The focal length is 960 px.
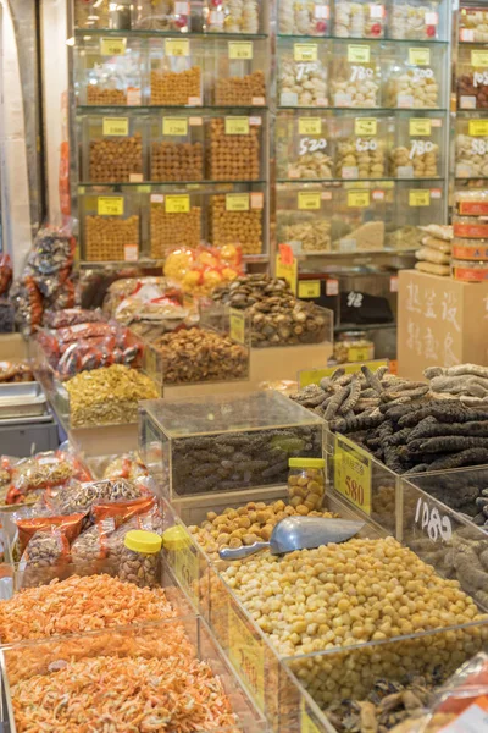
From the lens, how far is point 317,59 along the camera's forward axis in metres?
5.82

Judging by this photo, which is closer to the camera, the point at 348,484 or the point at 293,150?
the point at 348,484

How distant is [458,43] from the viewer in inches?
233

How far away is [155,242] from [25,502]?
9.72ft

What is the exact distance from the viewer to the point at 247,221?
5.75 m

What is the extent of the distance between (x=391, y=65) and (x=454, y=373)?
3955 mm

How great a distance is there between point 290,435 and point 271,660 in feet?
2.79

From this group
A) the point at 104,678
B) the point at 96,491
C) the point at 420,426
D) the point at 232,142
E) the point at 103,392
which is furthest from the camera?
the point at 232,142

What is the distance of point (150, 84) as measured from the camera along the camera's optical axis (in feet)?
18.1

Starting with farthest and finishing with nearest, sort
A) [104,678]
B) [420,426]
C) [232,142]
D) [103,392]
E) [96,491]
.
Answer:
[232,142] → [103,392] → [96,491] → [420,426] → [104,678]

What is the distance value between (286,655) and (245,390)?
7.51 ft

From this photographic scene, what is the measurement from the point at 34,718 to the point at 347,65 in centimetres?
501

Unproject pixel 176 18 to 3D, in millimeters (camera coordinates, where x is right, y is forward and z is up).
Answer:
(-388, 5488, 1988)

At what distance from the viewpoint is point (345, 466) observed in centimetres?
218

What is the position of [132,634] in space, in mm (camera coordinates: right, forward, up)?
(-219, 1876, -524)

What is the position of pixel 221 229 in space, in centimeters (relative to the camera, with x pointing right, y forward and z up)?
(-13, 572, 82)

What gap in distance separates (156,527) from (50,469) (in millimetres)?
771

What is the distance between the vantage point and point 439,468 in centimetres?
203

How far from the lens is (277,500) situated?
2.25m

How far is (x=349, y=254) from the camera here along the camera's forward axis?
19.9 feet

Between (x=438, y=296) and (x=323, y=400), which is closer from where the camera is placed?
(x=323, y=400)

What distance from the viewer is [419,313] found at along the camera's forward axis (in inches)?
171

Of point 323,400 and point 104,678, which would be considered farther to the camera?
point 323,400
